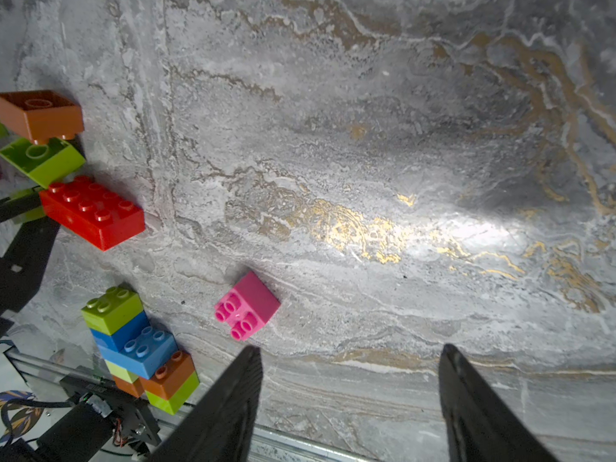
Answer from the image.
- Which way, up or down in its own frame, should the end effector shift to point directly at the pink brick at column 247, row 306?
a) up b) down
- b
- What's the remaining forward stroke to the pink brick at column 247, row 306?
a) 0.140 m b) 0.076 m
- b
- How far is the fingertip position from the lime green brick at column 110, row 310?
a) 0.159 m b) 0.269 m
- b
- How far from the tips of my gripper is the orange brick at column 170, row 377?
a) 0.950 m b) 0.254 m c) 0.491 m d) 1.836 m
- b
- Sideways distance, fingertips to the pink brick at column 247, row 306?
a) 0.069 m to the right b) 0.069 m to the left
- b
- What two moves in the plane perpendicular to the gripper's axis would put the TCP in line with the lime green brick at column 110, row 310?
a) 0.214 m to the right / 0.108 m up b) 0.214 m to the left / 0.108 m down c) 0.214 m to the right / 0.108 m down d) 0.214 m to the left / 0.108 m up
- b
